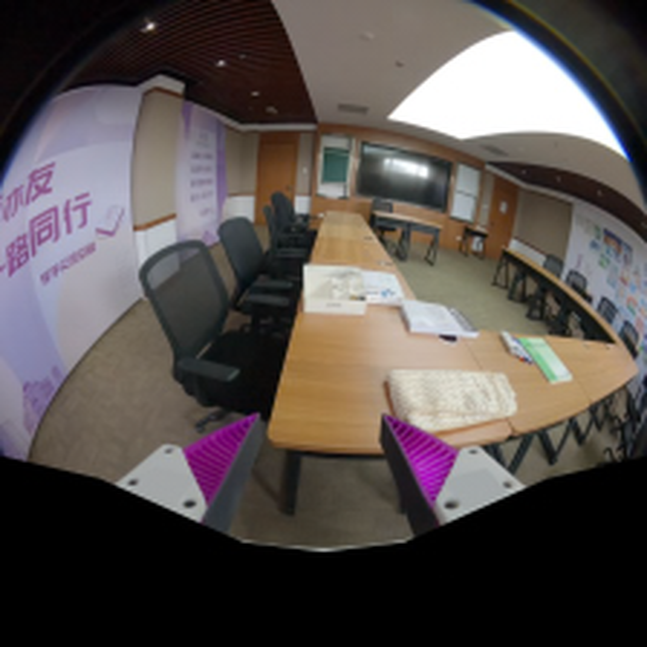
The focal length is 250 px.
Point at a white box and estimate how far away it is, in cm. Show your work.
Pixel: (327, 287)
Endpoints: (304, 288), (362, 288)
Span in pixels = 362 - 304 = 58 px
Physical span ≈ 20.7 cm
Depth = focal length × physical span / span in pixels = 250 × 20.7 / 58 = 89.2 cm
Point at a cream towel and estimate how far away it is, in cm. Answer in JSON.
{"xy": [428, 400], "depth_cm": 51.5}
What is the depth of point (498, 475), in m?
0.067
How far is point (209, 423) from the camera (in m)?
1.210
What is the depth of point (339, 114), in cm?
353.9
